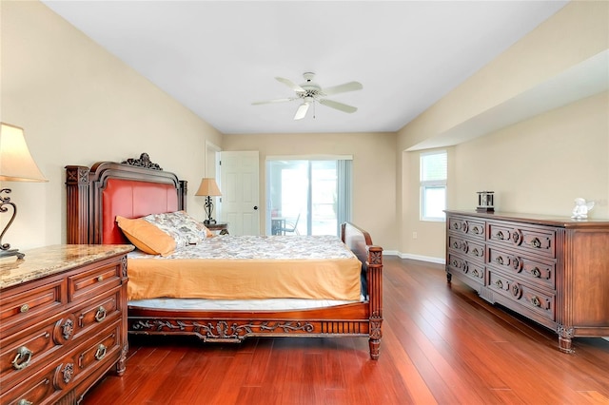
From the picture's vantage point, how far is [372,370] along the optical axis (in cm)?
193

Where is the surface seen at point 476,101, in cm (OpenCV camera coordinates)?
(181, -107, 296)

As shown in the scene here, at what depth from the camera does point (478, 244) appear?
3.21 meters

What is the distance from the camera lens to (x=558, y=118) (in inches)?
112

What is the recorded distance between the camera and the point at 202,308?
2127 mm

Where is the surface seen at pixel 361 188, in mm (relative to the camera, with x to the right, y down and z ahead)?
(1136, -277, 5629)

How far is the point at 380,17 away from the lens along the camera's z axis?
2.01 m

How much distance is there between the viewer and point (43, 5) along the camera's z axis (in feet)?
6.15

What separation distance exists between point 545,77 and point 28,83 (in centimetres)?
362

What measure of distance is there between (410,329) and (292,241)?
1398mm

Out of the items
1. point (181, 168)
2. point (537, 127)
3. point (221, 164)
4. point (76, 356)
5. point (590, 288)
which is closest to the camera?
point (76, 356)

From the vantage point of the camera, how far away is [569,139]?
8.91 ft

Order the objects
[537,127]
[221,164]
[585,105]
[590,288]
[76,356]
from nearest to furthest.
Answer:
[76,356], [590,288], [585,105], [537,127], [221,164]

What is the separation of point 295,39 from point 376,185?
12.5ft

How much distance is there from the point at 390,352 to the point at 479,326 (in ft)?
3.37

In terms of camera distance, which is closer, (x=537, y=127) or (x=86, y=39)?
(x=86, y=39)

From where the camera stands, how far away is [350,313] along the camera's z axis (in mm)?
2082

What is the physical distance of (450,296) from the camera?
3.36 m

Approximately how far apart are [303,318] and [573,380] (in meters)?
1.79

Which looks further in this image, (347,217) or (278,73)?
(347,217)

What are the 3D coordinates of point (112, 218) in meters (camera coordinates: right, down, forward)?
(-1.64, 0.13, 2.40)

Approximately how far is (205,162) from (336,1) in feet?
11.4

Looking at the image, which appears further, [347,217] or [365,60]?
[347,217]
